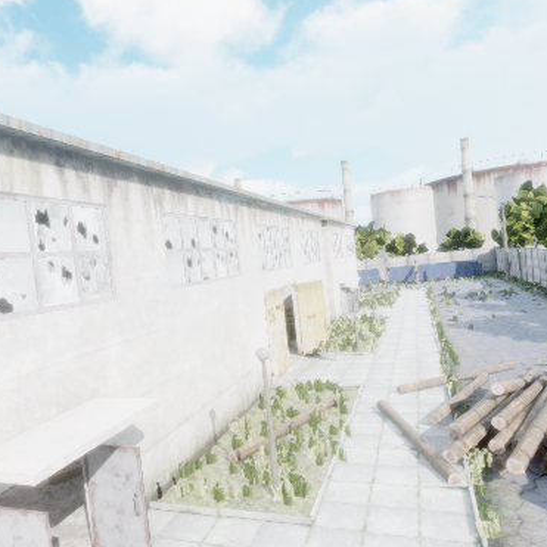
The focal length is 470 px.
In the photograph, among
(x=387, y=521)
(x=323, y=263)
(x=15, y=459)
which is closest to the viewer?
(x=15, y=459)

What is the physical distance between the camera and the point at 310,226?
101ft

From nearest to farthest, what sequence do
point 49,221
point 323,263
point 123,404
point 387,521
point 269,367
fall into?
point 123,404 → point 387,521 → point 269,367 → point 49,221 → point 323,263

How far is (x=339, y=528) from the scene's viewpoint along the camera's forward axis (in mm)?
9309

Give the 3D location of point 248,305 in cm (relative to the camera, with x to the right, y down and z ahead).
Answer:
(-104, 129, 1822)

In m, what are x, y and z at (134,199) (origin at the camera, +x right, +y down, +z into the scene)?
(-3.39, -1.77, 11.19)

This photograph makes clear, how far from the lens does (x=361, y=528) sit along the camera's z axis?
9.27m

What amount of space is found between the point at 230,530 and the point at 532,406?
9.17 metres

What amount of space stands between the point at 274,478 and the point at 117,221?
22.4 ft

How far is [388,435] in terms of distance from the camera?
13.8 meters

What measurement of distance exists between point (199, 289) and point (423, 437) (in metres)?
7.67

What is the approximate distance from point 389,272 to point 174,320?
59.6 metres

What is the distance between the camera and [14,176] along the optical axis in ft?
25.1

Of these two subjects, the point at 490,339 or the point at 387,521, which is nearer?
the point at 387,521

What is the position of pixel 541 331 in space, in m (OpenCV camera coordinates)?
(14.34, 3.18, 27.04)

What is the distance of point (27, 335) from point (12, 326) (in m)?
0.35

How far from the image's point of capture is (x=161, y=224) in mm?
12321

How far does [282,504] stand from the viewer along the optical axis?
33.9 feet

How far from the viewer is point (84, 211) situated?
21192mm

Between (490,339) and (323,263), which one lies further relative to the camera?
(323,263)

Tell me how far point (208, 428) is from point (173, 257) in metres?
25.3

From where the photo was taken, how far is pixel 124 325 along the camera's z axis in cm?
1027

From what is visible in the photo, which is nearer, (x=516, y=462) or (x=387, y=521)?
(x=387, y=521)
